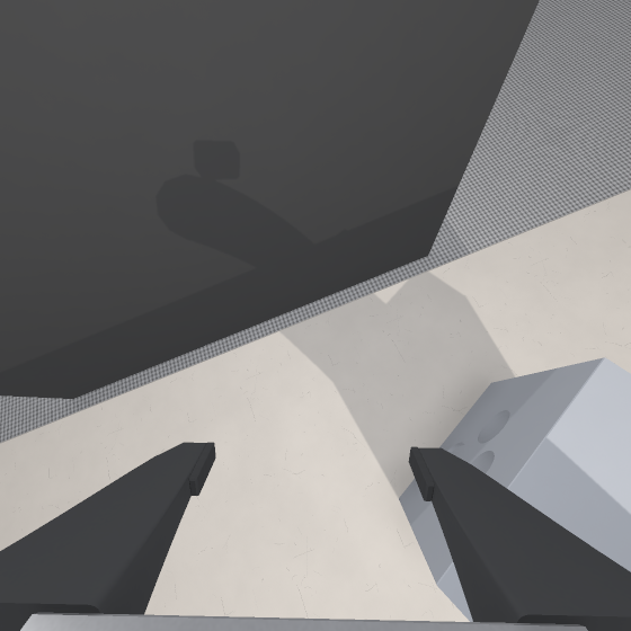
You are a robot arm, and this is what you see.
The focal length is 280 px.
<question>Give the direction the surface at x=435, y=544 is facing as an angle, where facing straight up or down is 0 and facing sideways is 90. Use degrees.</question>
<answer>90 deg</answer>
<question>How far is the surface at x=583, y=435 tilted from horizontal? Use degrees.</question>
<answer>0 deg</answer>
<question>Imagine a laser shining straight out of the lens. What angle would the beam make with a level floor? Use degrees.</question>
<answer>69 deg</answer>
